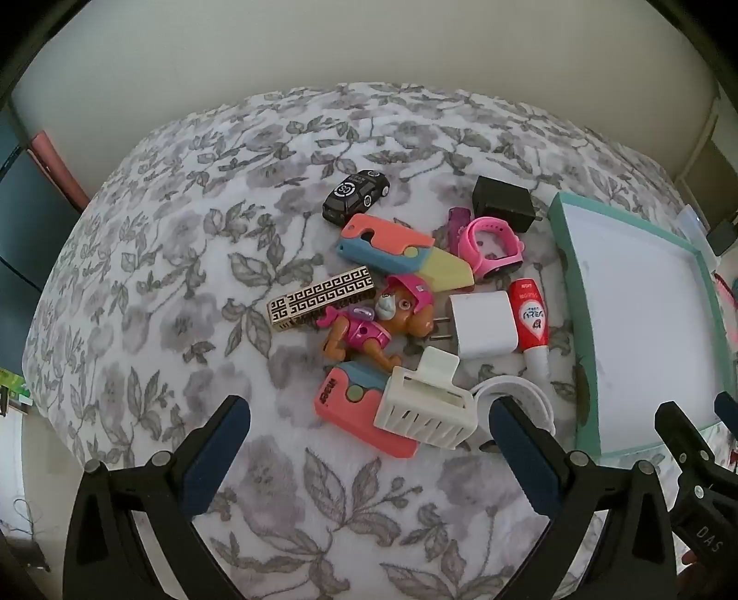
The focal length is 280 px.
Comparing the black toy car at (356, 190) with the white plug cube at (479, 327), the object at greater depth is the black toy car.
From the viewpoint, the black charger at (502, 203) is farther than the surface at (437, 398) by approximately 6.3cm.
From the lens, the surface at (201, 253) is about 25.0cm away.
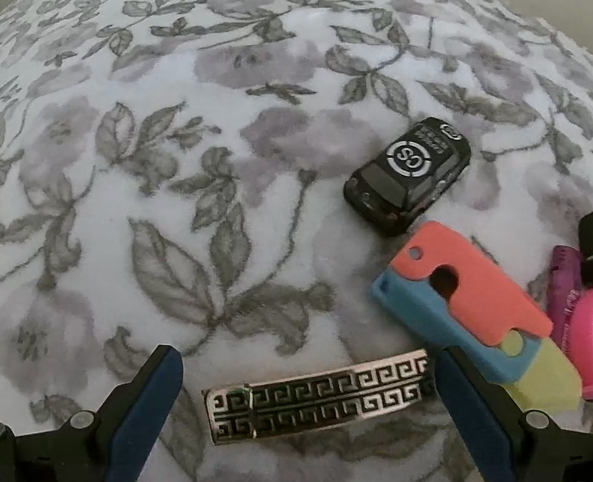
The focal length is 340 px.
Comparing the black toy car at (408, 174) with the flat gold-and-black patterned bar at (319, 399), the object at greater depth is the black toy car.
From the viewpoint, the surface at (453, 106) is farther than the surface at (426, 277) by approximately 6.1cm.
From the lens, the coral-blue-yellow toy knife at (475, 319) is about 10.8cm away.
